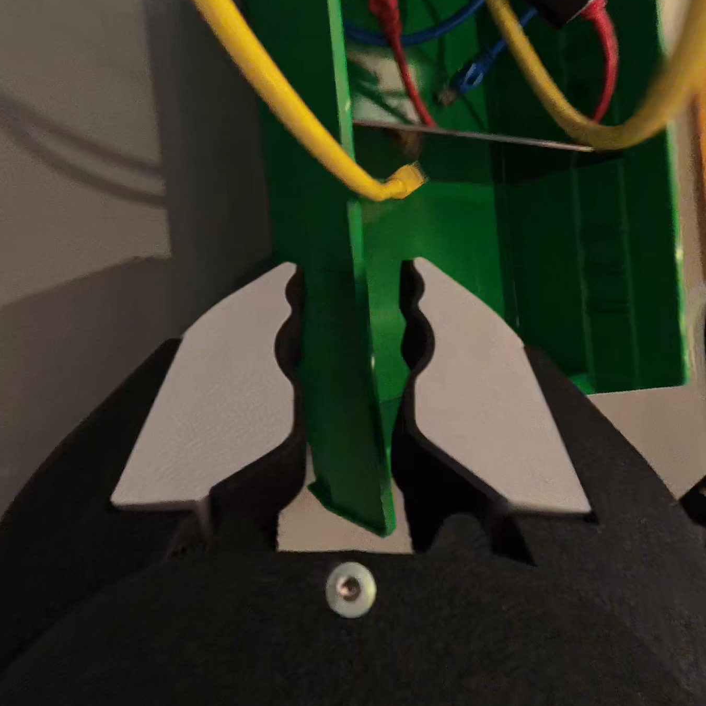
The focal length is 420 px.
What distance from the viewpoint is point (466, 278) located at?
27.8cm

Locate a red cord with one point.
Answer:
(605,47)

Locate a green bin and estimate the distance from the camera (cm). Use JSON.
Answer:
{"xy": [587, 281], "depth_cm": 26.2}

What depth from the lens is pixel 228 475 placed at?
69mm

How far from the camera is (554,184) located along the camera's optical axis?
26.4 cm

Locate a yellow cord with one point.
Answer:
(233, 26)

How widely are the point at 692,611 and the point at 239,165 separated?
0.214 meters

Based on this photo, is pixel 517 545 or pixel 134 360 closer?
pixel 517 545

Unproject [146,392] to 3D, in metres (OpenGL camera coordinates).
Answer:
(-0.039, -0.007, -0.082)

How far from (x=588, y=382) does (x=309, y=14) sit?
25.6 cm

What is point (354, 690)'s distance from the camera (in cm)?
4.7

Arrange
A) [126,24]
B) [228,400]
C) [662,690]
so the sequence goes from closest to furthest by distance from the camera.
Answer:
[662,690], [228,400], [126,24]

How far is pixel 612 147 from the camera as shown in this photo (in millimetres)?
136

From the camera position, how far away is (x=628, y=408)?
41.0 cm

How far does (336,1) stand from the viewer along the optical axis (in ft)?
0.367

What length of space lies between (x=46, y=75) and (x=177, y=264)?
0.294ft

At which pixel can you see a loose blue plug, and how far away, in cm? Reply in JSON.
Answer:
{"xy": [472, 74], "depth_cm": 23.4}

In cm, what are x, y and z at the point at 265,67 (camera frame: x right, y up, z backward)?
(-2.0, 6.6, -8.8)

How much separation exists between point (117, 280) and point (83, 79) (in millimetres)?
86

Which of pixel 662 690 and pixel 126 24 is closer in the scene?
pixel 662 690

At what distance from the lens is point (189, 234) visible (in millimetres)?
192
